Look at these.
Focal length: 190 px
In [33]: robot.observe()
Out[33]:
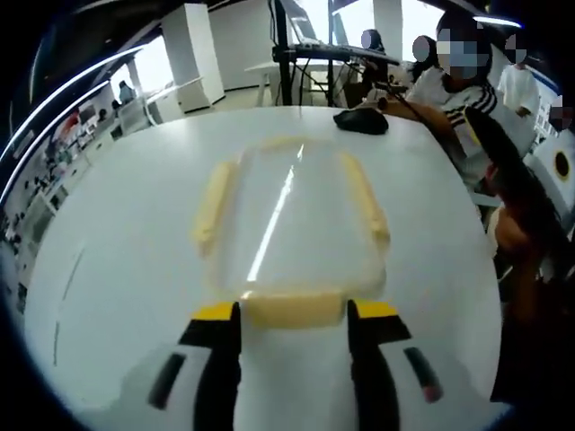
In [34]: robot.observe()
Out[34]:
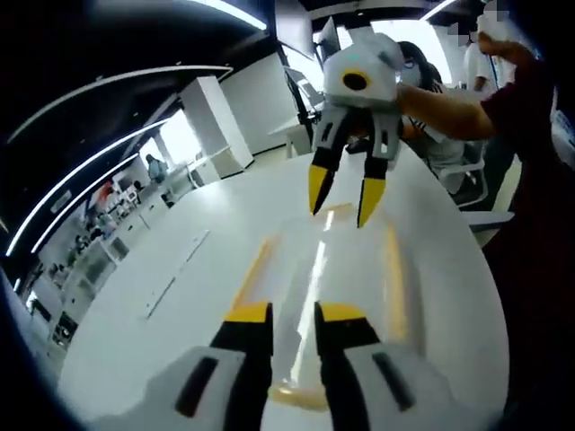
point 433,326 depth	5 inches
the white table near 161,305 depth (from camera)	11 inches
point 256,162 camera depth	169 inches
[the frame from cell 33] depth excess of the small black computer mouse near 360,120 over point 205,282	5 inches
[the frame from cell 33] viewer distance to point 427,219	6 inches
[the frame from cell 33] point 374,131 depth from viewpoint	10 inches
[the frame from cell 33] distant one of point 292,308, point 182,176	point 182,176
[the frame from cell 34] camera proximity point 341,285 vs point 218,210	point 341,285
